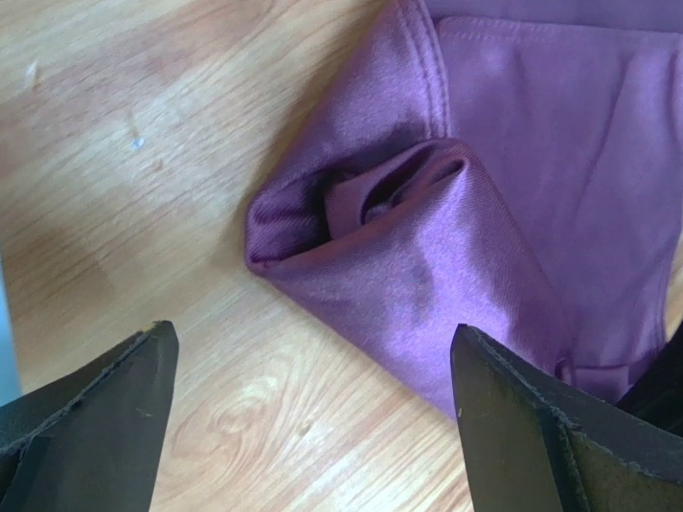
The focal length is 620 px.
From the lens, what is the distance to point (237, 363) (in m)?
0.18

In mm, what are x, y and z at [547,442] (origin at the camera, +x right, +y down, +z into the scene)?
(29, 27, 89)

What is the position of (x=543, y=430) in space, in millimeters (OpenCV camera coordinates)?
(29, 25, 91)

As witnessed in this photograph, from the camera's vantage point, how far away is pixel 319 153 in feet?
0.58

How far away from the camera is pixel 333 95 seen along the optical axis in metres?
0.18

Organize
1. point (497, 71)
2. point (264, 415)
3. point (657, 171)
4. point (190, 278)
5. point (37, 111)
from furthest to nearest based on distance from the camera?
point (657, 171), point (497, 71), point (264, 415), point (190, 278), point (37, 111)

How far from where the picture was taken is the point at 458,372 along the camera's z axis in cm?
14.3

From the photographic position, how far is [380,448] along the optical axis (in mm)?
224

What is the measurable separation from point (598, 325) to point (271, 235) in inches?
6.77

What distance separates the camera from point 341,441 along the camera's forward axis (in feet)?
0.70

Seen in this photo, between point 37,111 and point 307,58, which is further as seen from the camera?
point 307,58

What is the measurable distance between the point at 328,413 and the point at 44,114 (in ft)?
0.41

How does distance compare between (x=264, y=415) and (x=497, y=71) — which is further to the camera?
(x=497, y=71)

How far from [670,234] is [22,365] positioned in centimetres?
28.4

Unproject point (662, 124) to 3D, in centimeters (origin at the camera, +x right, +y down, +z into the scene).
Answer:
(14.1, -5.8, 27.9)

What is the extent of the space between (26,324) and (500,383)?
10.8 cm

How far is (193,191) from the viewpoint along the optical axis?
16.1 centimetres

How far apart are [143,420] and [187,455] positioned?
0.210 ft

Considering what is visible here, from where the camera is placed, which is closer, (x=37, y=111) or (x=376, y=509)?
(x=37, y=111)

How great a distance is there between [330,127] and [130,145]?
0.184 ft

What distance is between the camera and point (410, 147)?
0.615ft

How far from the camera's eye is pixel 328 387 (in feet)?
0.67

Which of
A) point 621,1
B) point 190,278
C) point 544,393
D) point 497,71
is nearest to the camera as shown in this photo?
point 544,393
